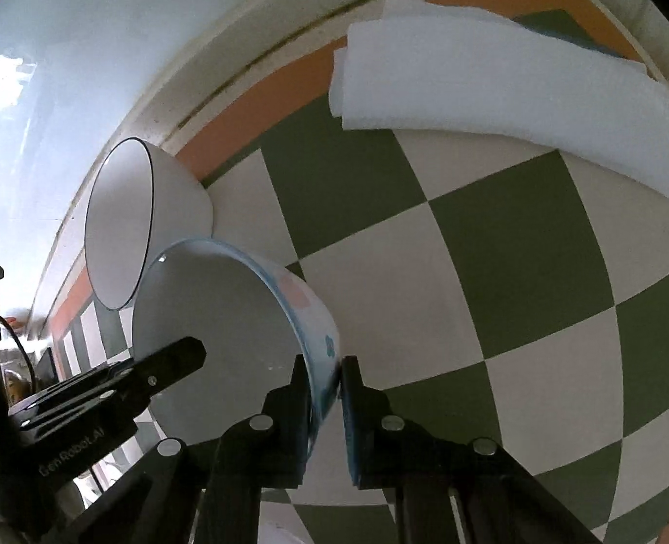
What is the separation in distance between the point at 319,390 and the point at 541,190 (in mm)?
129

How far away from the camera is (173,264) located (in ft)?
0.44

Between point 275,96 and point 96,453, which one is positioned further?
point 275,96

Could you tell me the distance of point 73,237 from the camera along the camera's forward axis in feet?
0.87

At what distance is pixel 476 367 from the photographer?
0.13 meters

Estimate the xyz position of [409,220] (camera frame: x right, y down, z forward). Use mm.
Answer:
(35, -24, 139)

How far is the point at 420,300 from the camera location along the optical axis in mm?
138

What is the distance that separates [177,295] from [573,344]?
201mm

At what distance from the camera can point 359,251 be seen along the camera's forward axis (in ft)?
0.49

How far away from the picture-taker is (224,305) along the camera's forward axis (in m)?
0.15

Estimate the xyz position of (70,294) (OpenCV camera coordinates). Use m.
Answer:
(-0.401, 0.029, 0.326)

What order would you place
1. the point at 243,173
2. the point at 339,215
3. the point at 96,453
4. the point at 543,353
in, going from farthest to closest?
the point at 243,173 → the point at 339,215 → the point at 543,353 → the point at 96,453

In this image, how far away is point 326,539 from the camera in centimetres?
16.2

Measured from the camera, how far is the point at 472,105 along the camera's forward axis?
0.378 ft

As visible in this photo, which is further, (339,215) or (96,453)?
(339,215)

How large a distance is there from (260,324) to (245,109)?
14.2cm

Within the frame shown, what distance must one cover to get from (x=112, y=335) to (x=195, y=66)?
0.918 ft

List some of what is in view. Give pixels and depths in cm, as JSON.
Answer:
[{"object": "green-and-cream checkered cloth", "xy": [498, 298], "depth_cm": 12.3}, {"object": "folded white foam sheet", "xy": [498, 88], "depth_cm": 10.6}]
